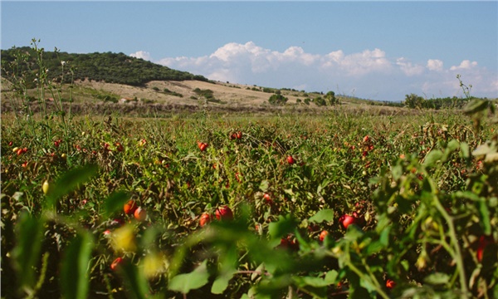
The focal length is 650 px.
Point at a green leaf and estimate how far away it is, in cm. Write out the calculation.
Position in the image: (27, 247)
Edges: (24, 286), (29, 214)
Span in pixels = √((29 - 24)² + (286 - 214)²) = 72 px
Actual span ≈ 6.0 cm
Distance from the camera = focal length · actual span / span in pixels = 650 · 6.0 / 72 = 54.2 cm
